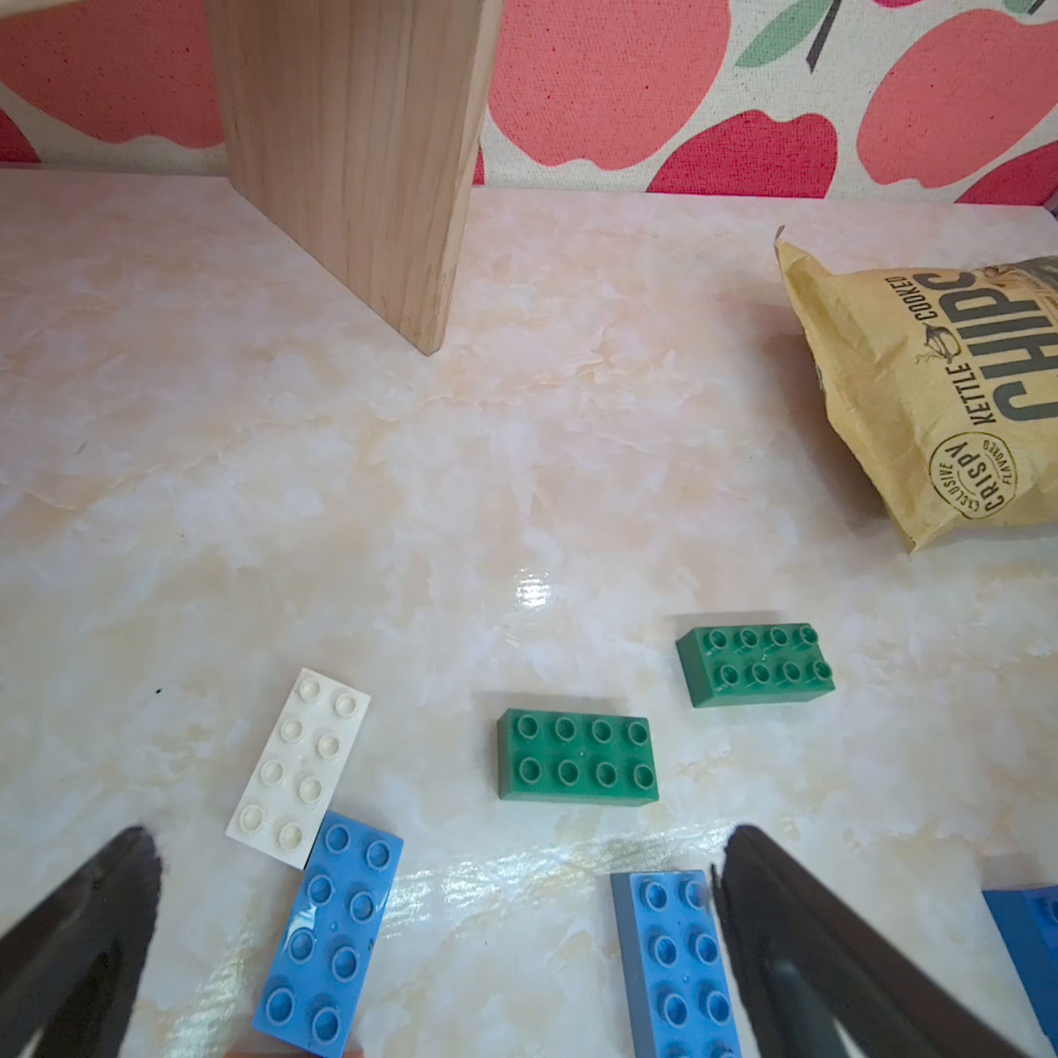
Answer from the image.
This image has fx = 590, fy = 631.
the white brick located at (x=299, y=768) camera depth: 230 millimetres
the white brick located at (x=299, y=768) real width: 32 millimetres
